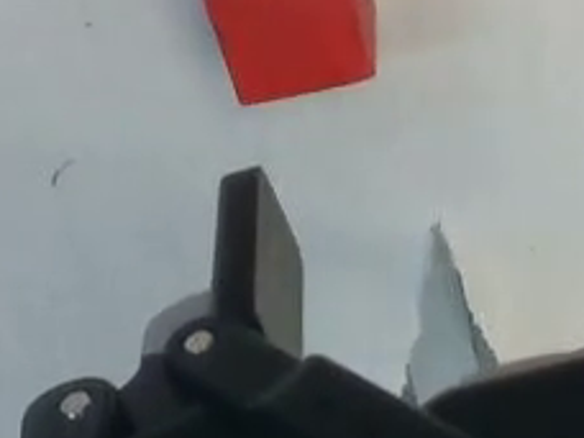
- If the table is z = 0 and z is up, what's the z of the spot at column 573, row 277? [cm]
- 0.0 cm
